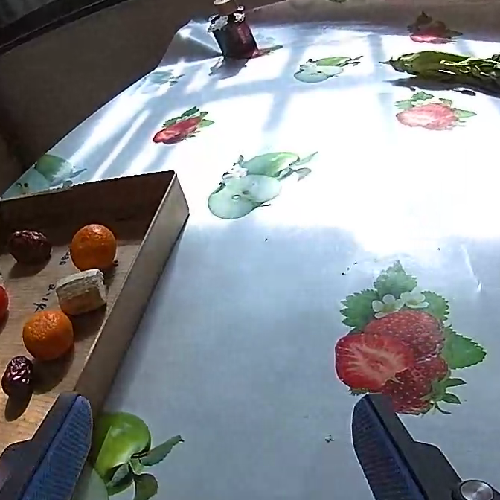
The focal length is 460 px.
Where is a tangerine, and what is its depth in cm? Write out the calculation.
Position in the image: (47, 335)
Endpoints: (47, 309), (47, 360)
Size in pixels = 360 − 309 = 51 px
Real size ≈ 3.1 cm
Distance = focal length × real size ÷ size in pixels = 460 × 3.1 ÷ 51 = 28.0 cm
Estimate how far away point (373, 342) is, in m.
0.218
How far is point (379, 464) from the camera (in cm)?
9.3
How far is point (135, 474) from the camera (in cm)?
20.4
